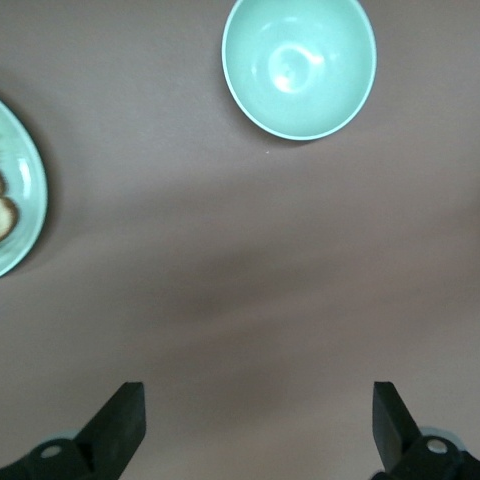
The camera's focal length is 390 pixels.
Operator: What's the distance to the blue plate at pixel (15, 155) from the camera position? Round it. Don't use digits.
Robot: Thirty-four centimetres.
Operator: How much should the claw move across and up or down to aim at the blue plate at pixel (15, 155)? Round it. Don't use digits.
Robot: Twenty-three centimetres to the left, thirteen centimetres up.
